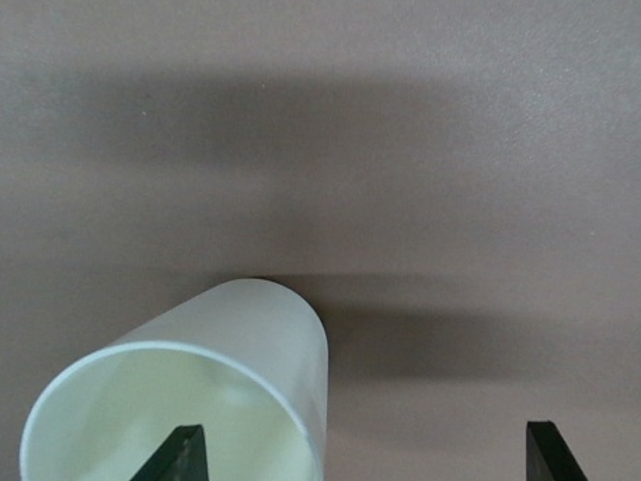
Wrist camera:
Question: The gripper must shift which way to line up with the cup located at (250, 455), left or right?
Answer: Left, I think.

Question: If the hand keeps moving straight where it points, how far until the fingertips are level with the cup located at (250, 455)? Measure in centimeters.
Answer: 2.6 cm or so.

